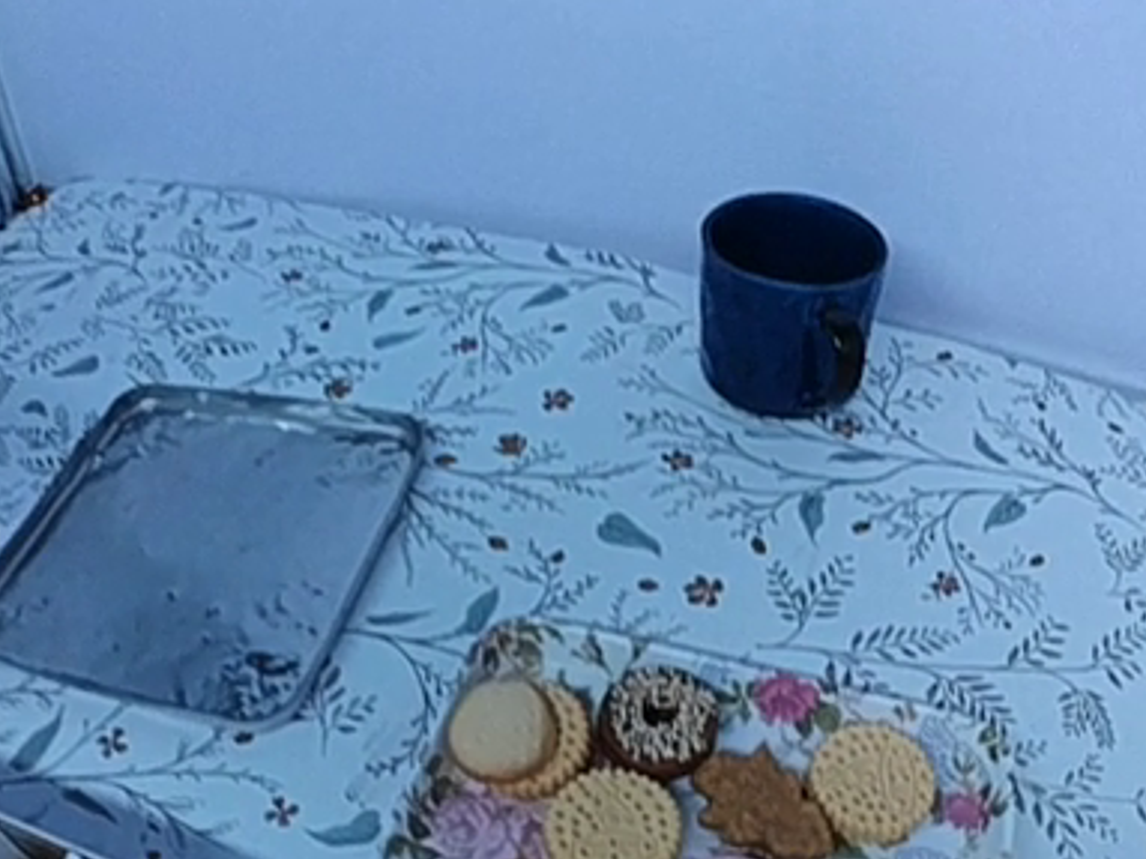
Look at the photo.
Operator: Which would more easily pass through a narrow gap, the dark brown cookie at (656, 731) or the metal tray at (192, 561)?
Robot: The dark brown cookie
Operator: On which side should I place a label so it stays clear of the metal tray at (192, 561), left or right?
Robot: Right
Operator: From one position equally far from both, which of the dark brown cookie or the metal tray at (192, 561) would still fit entirely in the frame at a tighter zoom?
Robot: The dark brown cookie
